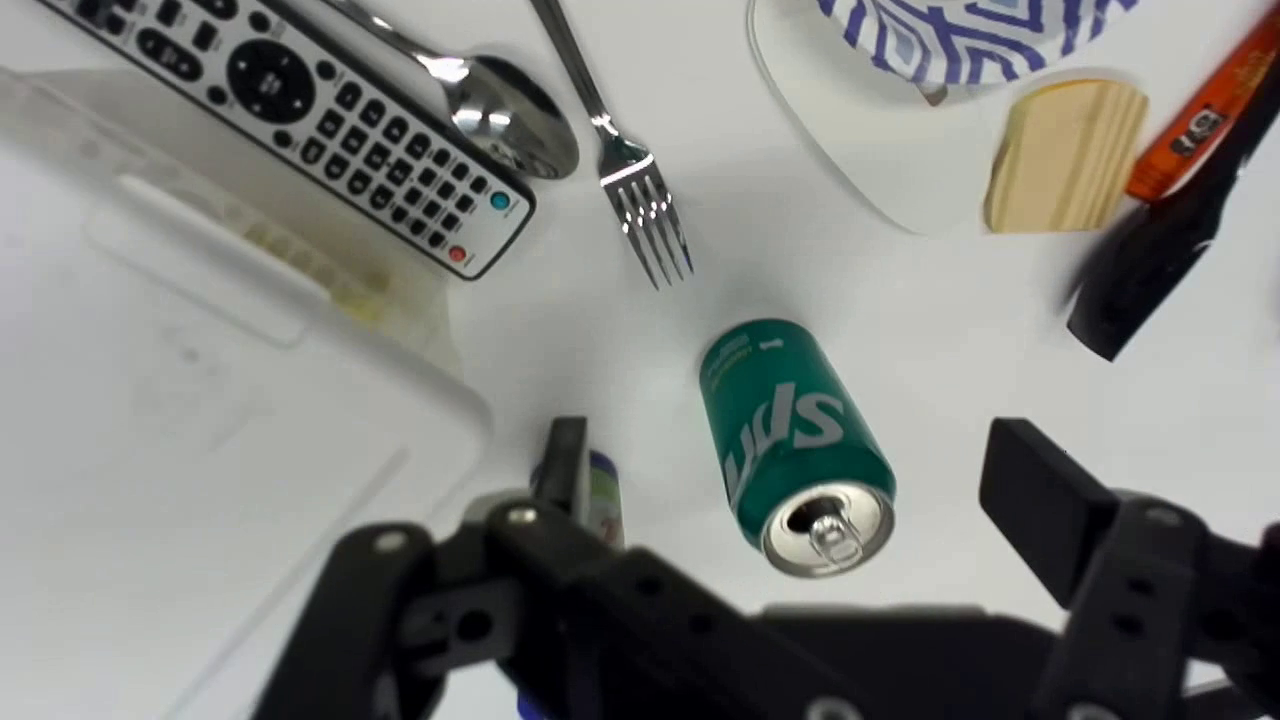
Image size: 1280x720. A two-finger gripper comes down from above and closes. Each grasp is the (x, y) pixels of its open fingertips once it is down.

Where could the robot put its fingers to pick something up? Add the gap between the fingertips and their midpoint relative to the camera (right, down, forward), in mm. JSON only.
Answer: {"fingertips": [[707, 511], [902, 435]], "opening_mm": 86, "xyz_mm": [65, 47, 307]}

